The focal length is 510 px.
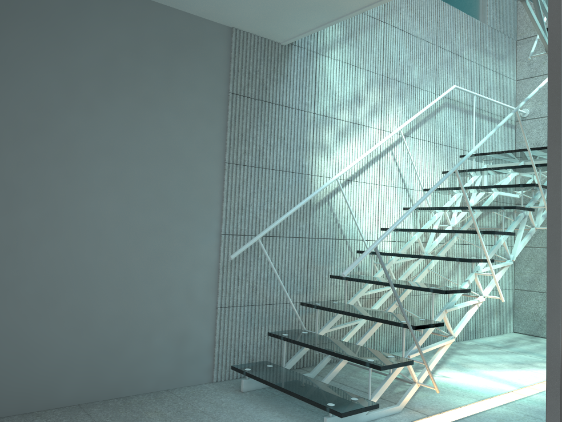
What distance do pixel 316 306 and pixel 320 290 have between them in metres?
0.36

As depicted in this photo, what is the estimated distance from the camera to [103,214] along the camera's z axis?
8.01 ft

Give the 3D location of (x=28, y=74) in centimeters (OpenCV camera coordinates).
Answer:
(-112, -61, 223)

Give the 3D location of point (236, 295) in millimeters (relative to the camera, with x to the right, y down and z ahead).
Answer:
(-252, 479, 2901)

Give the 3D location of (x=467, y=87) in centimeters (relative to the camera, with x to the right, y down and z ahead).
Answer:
(163, -108, 439)

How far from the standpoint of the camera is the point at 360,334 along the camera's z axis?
3522 millimetres

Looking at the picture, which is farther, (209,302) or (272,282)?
(272,282)

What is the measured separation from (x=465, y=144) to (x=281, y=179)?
207 centimetres

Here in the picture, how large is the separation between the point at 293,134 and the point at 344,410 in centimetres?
168

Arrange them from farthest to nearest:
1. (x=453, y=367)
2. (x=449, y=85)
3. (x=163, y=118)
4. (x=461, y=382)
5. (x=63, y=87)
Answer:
1. (x=449, y=85)
2. (x=453, y=367)
3. (x=461, y=382)
4. (x=163, y=118)
5. (x=63, y=87)

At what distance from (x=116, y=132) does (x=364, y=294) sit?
1786mm

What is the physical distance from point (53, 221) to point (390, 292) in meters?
2.13

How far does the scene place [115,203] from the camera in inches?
97.4

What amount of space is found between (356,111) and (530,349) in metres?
2.38

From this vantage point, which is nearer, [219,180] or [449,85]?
[219,180]

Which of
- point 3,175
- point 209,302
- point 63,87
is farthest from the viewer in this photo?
point 209,302

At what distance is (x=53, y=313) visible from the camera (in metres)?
2.30

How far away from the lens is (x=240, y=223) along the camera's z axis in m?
2.92

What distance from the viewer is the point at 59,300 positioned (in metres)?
2.32

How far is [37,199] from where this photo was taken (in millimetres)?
2259

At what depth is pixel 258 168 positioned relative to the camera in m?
3.00

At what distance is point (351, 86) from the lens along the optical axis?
3.50 metres

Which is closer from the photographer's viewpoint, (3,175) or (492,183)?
(3,175)
